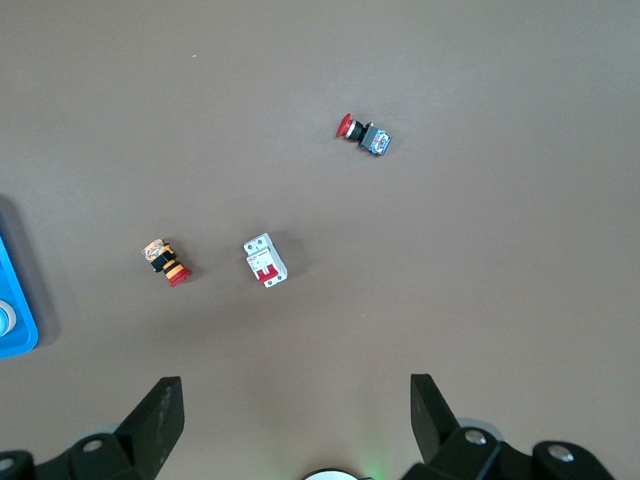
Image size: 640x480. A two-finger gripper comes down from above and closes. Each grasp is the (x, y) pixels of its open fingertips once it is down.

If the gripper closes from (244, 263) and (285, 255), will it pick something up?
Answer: Yes

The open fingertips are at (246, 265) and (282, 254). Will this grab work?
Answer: Yes

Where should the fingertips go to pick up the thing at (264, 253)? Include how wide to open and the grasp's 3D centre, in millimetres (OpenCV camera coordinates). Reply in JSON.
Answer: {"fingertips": [[249, 269], [281, 251]], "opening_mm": 58, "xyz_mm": [-88, 30, 603]}

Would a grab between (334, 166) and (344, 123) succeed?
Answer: No

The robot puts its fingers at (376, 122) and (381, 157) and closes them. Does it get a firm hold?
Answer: Yes

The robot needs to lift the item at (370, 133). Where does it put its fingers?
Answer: [[356, 151], [371, 119]]

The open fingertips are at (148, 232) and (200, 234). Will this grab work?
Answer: No

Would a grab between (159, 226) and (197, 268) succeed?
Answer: No

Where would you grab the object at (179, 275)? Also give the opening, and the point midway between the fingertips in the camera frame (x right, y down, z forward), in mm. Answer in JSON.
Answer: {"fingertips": [[157, 274], [183, 249]], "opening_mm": 63, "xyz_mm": [-248, 33, 631]}

